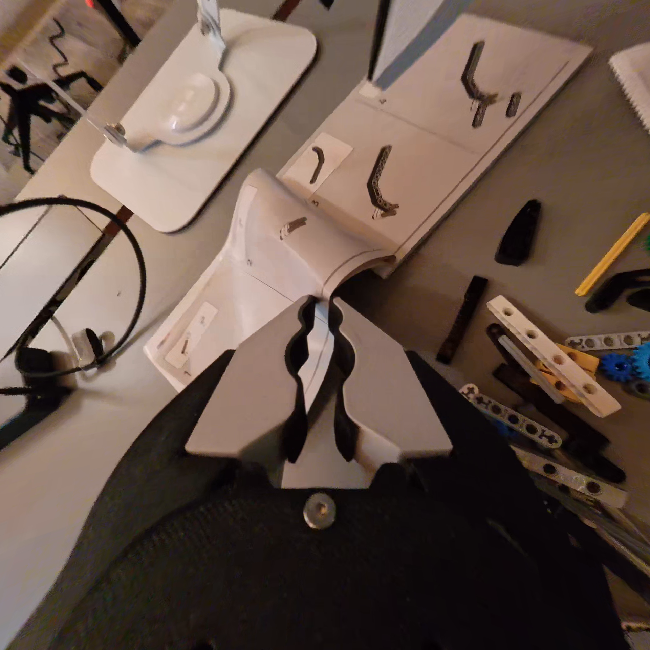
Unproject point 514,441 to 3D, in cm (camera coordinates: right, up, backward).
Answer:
(9.7, -6.0, -14.0)

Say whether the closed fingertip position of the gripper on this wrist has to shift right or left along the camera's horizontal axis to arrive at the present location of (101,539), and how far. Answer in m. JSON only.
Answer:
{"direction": "left", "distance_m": 0.040}

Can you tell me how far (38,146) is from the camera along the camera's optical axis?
1659 mm

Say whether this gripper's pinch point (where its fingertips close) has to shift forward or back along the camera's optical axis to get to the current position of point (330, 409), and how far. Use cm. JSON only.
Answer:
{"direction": "forward", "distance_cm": 1.9}

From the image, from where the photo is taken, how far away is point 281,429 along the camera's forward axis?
0.069 meters

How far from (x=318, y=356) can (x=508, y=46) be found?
25.4cm

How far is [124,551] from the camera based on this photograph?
0.048m

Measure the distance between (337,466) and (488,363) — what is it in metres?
0.106

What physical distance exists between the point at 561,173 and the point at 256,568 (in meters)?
0.237

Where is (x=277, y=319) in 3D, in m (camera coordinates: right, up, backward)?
(-0.020, 0.002, -0.113)

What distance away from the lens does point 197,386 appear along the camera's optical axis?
0.267ft

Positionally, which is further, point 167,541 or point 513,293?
point 513,293

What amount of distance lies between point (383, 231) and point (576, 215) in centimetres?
11.0

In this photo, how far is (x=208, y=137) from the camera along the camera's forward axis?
250 mm

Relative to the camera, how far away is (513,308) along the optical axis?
0.150 m

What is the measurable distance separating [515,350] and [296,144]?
0.725 feet

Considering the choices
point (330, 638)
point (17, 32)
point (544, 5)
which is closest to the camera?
point (330, 638)

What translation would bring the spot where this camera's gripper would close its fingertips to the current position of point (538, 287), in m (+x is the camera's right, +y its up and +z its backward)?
(0.122, 0.007, -0.003)

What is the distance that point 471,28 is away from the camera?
203 millimetres

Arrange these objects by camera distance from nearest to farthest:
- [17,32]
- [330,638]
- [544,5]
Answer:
[330,638] → [17,32] → [544,5]

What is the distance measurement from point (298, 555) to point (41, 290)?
0.364 metres

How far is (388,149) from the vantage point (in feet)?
0.656

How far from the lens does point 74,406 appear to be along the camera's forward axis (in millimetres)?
225

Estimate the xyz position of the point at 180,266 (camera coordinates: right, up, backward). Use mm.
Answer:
(-122, 49, -230)

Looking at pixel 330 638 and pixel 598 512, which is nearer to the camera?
pixel 330 638

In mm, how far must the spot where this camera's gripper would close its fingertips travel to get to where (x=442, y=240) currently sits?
89

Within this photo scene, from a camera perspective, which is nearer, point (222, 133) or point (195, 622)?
point (195, 622)
